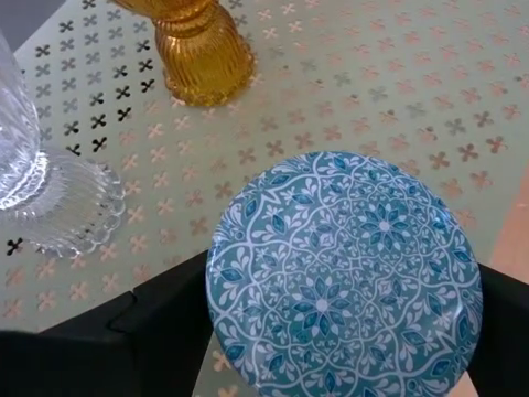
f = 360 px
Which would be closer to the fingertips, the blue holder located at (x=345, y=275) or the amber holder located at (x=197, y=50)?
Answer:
Go with the blue holder.
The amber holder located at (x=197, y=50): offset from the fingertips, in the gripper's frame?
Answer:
Go 0.046 m to the left, 0.063 m up and 0.045 m forward.
